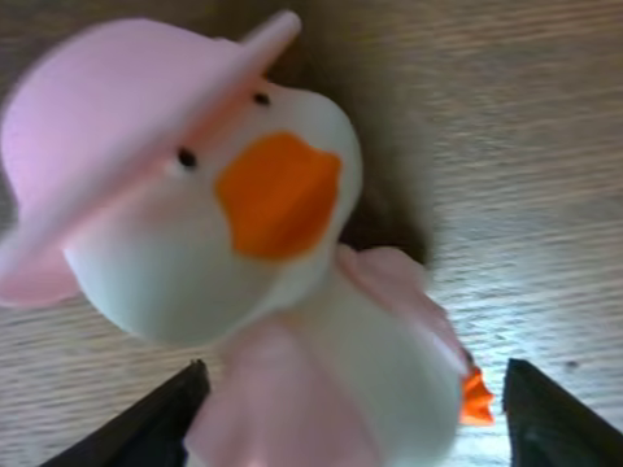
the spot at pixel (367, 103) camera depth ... 10cm.
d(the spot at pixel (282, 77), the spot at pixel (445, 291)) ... 7cm.
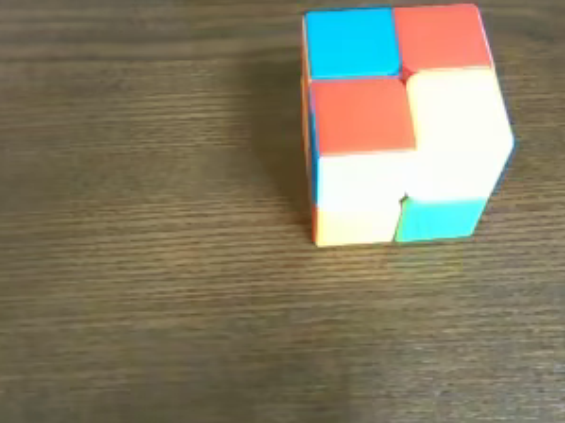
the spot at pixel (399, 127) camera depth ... 15cm.
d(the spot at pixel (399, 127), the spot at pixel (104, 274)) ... 10cm.
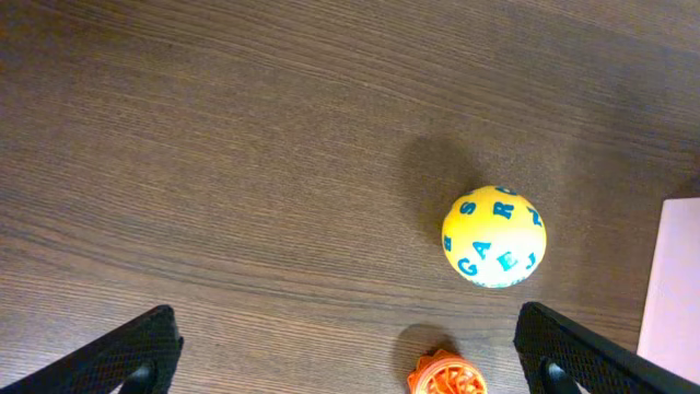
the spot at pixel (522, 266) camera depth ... 21cm.
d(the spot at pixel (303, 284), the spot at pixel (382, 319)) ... 6cm.
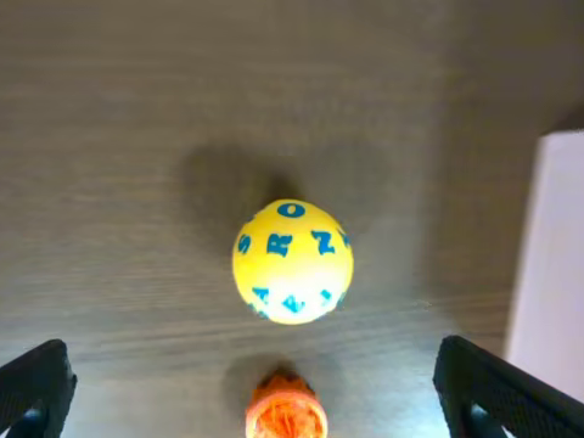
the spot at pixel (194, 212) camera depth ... 24cm.
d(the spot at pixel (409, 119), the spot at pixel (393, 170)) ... 3cm.
